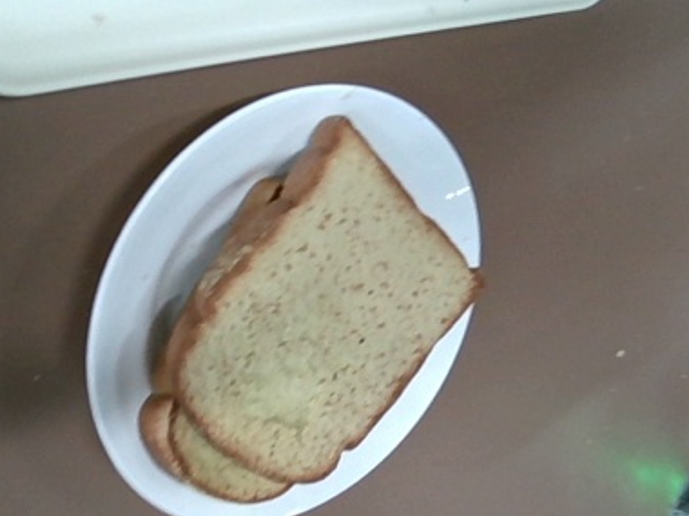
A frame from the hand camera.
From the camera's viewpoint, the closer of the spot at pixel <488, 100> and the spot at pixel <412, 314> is the spot at pixel <412, 314>.
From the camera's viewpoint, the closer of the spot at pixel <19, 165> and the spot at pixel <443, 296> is the spot at pixel <19, 165>.
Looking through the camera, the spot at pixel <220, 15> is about 30 centimetres away.
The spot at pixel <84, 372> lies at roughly 30 centimetres from the camera.
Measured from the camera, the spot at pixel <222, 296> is 28 centimetres away.
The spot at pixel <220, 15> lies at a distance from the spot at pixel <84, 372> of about 16 centimetres.
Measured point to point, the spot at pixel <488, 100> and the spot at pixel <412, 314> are 15 centimetres apart.
